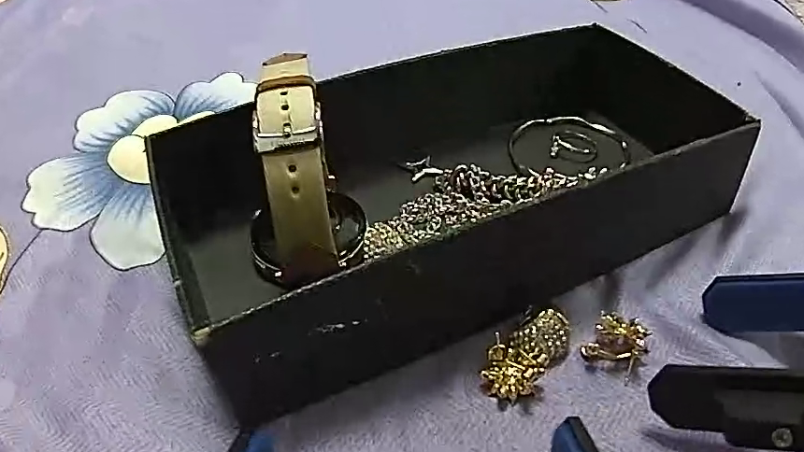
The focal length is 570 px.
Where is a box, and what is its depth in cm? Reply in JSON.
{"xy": [509, 250], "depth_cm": 14.8}
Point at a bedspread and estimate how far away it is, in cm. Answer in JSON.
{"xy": [23, 400], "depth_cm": 13.7}
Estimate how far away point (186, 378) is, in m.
0.153
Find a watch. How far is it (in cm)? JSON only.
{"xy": [292, 176], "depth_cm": 15.2}
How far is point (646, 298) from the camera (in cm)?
17.3
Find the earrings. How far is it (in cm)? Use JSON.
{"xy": [533, 348], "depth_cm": 15.8}
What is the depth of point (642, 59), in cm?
21.3
